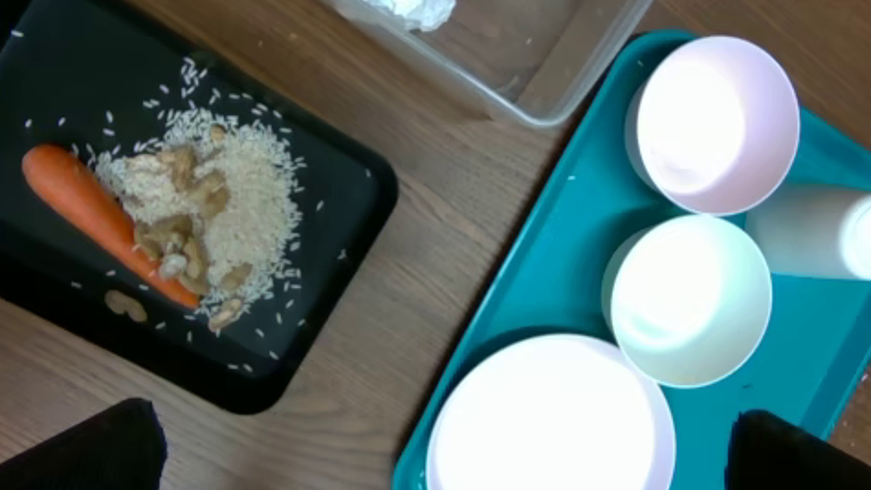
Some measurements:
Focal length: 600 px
which direction does the teal tray at pixel <798, 378> have to move sideways to be centered in the pic?
(A) left (B) right
Answer: (A)
In the displayed image, does the black tray at pixel <48, 54> lie down or up relative to the small white cup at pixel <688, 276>?
(A) up (B) down
Answer: (A)
Looking at the gripper camera image, is the small white cup narrower than 25 centimetres?
(A) Yes (B) No
Answer: (A)
In terms of the image's left and right, which way does the teal tray at pixel <798, 378> go to reach the black tray at pixel <48, 54>?
(A) right (B) left
Answer: (B)
can you tell me if the small white cup is down or up from the teal tray at pixel <798, 378> in the picture?
(A) up (B) down
Answer: (A)
Across the image, toward the black tray at pixel <48, 54>, which way does the small white cup need to go? Left or right?
(A) left (B) right
Answer: (A)
